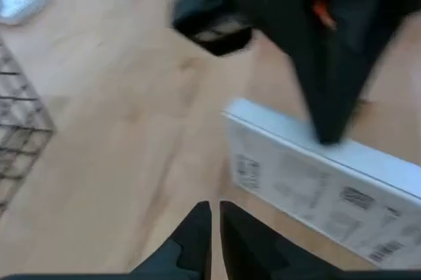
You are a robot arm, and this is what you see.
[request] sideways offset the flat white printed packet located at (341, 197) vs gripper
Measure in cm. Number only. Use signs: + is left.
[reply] -6.9
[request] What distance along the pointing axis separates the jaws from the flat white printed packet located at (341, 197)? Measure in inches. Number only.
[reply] 1.3
